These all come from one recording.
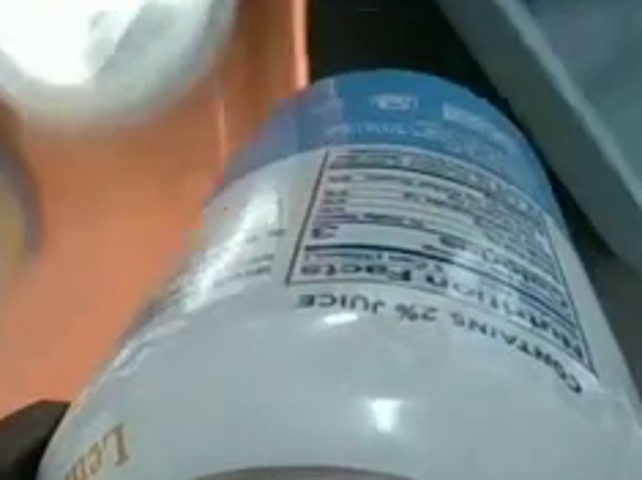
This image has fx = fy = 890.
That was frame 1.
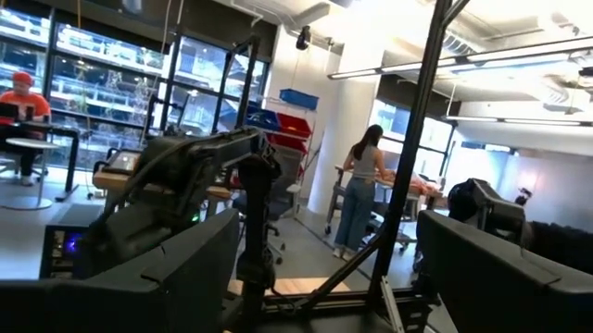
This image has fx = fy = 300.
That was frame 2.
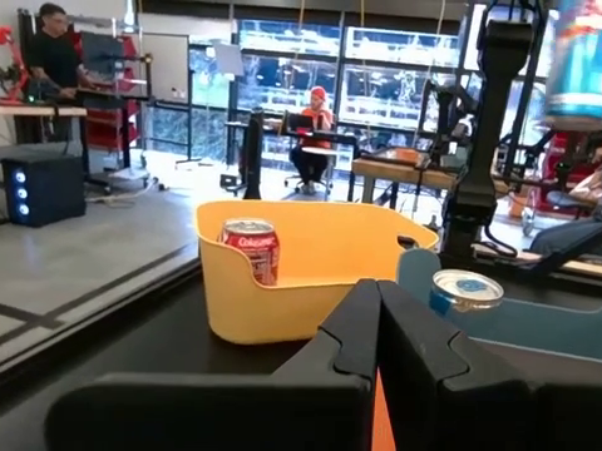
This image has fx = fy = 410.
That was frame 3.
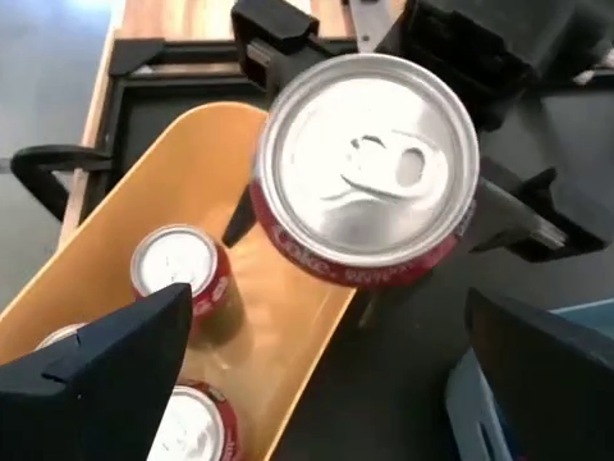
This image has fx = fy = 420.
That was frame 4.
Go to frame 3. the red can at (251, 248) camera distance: 419 millimeters
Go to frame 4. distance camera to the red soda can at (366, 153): 121 millimeters
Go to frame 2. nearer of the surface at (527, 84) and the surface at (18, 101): the surface at (18, 101)
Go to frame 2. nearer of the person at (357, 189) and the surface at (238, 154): the surface at (238, 154)
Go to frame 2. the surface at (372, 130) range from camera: 3371 millimeters
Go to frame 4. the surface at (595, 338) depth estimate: 77 millimeters
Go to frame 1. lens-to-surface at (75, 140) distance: 297 millimeters
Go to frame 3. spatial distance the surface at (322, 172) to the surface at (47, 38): 2641 millimeters
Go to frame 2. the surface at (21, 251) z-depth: 2068 millimeters
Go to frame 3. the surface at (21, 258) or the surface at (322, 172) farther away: the surface at (322, 172)
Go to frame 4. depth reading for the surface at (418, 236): 120 millimeters
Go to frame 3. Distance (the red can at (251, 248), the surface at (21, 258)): 2710 millimeters
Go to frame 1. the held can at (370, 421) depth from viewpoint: 70 millimeters
